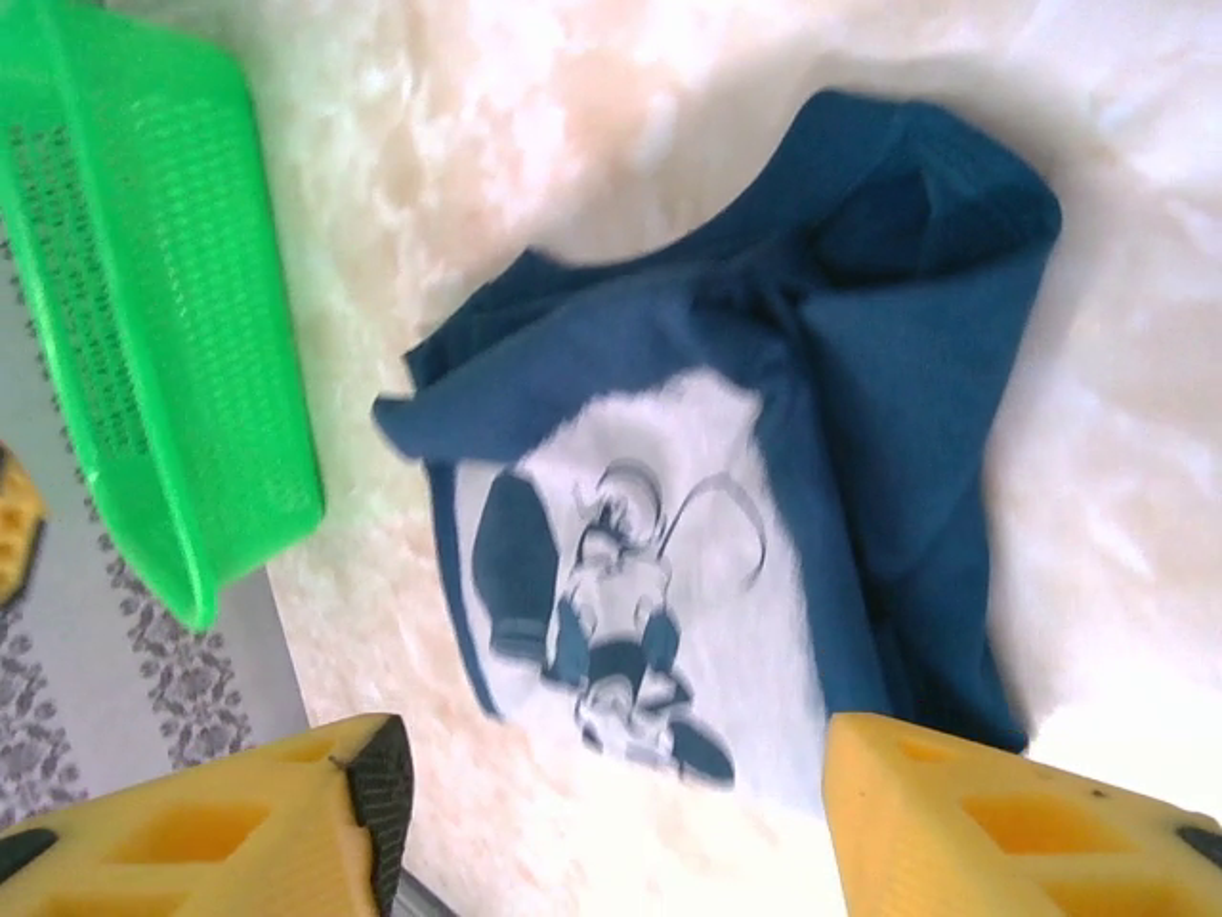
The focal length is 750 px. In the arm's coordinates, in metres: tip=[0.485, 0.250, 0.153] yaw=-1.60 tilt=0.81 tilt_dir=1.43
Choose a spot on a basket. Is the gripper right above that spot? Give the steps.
Basket: pixel (132, 287)
Going straight down, the gripper lands at: (1023, 463)
Offset right in the picture ≈ -0.382 m
Offset up in the picture ≈ 0.017 m
Picture right, in the arm's axes = (cos(yaw), sin(yaw)) = (cos(-1.60), sin(-1.60)) = (-0.029, -1.000)
Picture up, in the arm's axes = (-sin(yaw), cos(yaw)) = (1.000, -0.029)
Move = offset right × picture right + offset up × picture up = -0.382 × (-0.029, -1.000) + 0.017 × (1.000, -0.029) = (0.028, 0.382) m
Target = tip + move = (0.485, 0.250) + (0.028, 0.382) = (0.513, 0.632) m
Distance to move = √(0.028² + 0.382²) = 0.383 m
Lined up (within 0.02 m)? 0.383 ≥ 0.02, so no
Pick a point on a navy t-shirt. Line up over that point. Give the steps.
Navy t-shirt: pixel (764, 497)
Going straight down, the gripper lands at: (1023, 463)
Offset right in the picture ≈ -0.047 m
Offset up in the picture ≈ -0.010 m
Picture right, in the arm's axes = (cos(yaw), sin(yaw)) = (cos(-1.60), sin(-1.60)) = (-0.029, -1.000)
Picture up, in the arm's axes = (-sin(yaw), cos(yaw)) = (1.000, -0.029)
Move = offset right × picture right + offset up × picture up = -0.047 × (-0.029, -1.000) + (-0.010) × (1.000, -0.029) = (-0.009, 0.047) m
Target = tip + move = (0.485, 0.250) + (-0.009, 0.047) = (0.476, 0.297) m
Distance to move = √((-0.009)² + 0.047²) = 0.048 m
Lined up to begin with (within 0.02 m)? 0.048 ≥ 0.02, so no
